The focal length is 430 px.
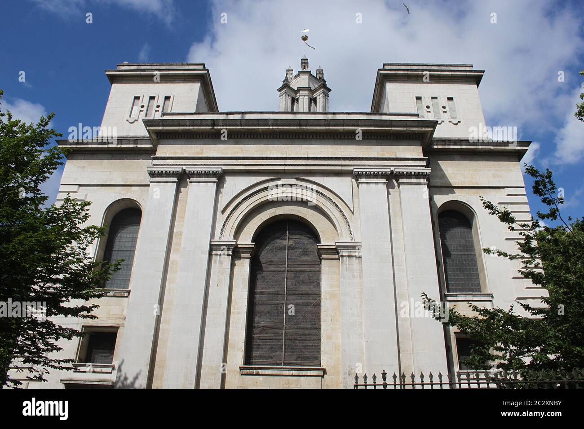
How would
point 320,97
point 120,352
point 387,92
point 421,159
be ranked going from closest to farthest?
point 120,352, point 421,159, point 387,92, point 320,97

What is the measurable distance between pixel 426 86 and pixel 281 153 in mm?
10276

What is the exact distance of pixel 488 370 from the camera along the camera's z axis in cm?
1441

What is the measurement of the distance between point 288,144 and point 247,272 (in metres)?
6.44

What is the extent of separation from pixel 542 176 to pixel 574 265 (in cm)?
318

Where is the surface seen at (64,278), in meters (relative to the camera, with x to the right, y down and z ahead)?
(-7.27, 2.04, 13.86)

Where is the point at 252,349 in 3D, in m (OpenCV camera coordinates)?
(-1.60, 5.45, 17.50)

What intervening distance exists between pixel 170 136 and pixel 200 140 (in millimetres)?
1451

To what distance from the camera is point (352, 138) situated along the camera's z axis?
2064cm

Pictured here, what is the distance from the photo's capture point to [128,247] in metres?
20.5

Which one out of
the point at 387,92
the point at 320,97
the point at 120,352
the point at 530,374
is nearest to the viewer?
the point at 530,374

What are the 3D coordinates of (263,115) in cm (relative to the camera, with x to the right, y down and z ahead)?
(-135, -478, 2097)

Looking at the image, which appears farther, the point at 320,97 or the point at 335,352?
the point at 320,97

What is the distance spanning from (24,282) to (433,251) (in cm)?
1481

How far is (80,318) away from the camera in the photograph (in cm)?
1828

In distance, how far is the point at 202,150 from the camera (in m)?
20.7

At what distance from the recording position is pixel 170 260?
60.5ft

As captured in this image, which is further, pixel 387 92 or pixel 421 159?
pixel 387 92

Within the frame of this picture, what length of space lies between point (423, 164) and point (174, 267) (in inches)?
472

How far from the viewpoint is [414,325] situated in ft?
55.2

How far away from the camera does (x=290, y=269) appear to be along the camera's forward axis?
18938 millimetres

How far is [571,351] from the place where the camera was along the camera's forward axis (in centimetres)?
1180

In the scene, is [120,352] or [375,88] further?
[375,88]
